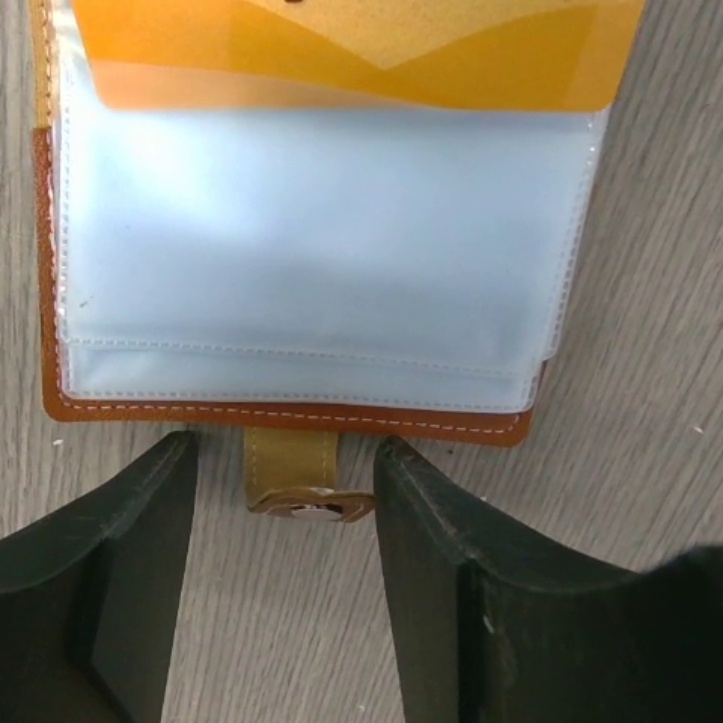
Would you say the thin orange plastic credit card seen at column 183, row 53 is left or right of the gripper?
left
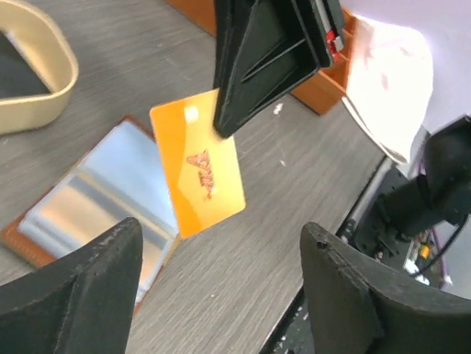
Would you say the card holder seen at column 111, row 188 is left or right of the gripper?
left
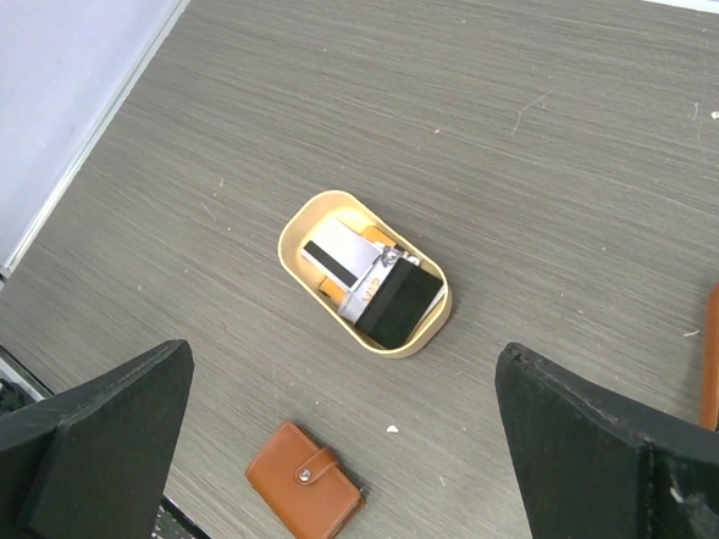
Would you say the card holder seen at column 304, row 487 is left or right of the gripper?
left
